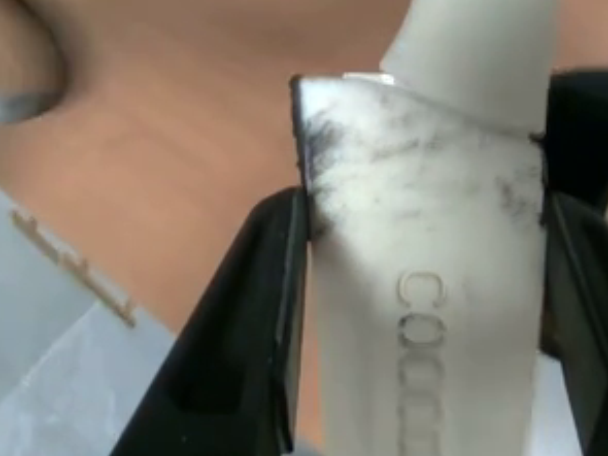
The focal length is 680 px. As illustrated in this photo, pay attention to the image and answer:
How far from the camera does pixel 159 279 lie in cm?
53.8

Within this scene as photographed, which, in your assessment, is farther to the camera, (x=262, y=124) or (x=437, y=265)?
(x=262, y=124)

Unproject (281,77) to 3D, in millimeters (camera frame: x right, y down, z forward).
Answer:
(-19, -142, 640)

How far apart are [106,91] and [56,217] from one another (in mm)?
149

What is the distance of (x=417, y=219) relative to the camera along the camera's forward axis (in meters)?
0.133

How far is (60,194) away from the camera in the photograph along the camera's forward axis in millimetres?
611

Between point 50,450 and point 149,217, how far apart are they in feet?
3.103

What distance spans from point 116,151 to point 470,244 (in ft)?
1.779

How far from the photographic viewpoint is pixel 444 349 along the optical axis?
133 millimetres

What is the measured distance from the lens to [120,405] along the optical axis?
130.8 cm

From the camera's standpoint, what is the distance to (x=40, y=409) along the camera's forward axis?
54.37 inches

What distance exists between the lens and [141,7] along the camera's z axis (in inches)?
29.34

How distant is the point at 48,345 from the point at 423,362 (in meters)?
1.355

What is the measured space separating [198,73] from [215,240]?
0.202 meters

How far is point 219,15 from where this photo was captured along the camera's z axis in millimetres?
710

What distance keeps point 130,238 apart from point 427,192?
46.6cm

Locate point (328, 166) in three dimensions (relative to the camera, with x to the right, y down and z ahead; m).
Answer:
(0.006, -0.013, 0.137)

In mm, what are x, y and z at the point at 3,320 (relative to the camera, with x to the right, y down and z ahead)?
(-531, 166, 1259)

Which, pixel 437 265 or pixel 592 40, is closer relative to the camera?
pixel 437 265

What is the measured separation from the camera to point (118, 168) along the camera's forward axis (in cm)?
61.7
